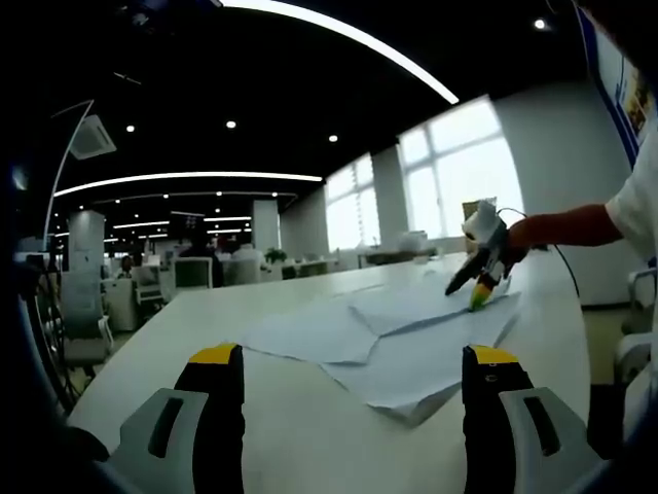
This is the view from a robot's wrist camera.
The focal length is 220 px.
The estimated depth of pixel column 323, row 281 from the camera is 0.95 metres.
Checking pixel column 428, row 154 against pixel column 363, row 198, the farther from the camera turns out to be pixel column 363, row 198.
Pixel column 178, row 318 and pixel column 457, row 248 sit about 2.87 metres from each other.
